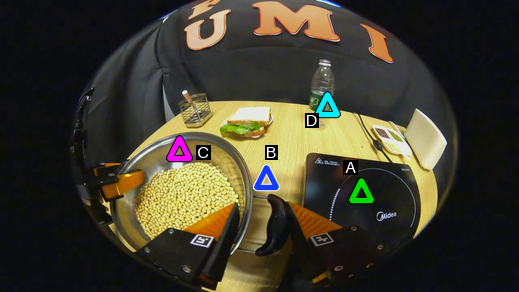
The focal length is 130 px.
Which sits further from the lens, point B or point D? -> point D
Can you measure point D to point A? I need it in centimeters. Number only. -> 25.7
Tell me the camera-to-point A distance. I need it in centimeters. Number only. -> 13.6
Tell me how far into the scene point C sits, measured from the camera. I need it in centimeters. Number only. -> 21.6
